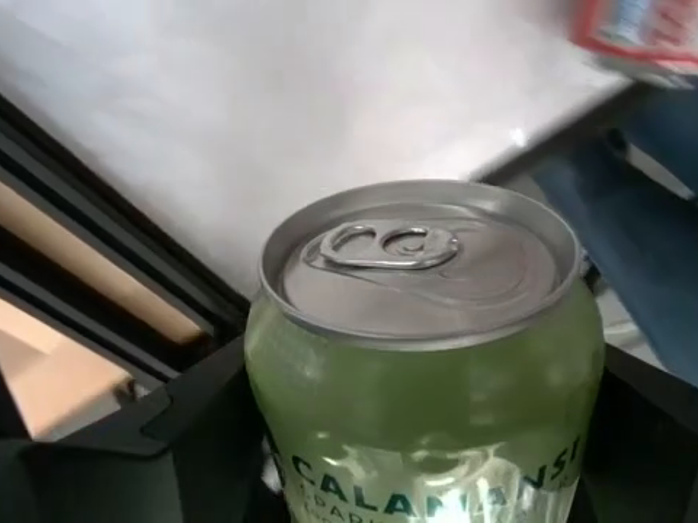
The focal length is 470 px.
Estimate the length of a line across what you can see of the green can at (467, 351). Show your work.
Physical size ~ 6.0 cm
Edge pixels: (245, 351), (604, 351)
Size in the image = 604 - 245 = 359 px
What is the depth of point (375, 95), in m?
0.219
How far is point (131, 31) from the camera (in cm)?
18.4
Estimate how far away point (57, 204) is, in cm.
21.4
